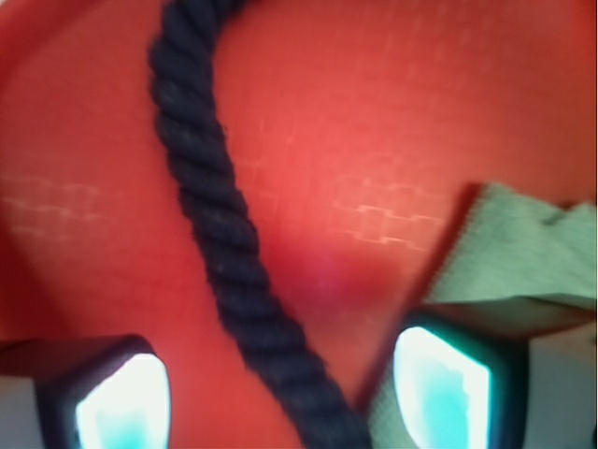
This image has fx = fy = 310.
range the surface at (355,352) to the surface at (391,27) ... 100 mm
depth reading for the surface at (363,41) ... 90 mm
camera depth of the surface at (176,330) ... 92 mm
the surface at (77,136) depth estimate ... 89 mm
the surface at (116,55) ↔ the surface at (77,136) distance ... 27 mm
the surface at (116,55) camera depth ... 88 mm
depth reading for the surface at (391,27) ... 90 mm
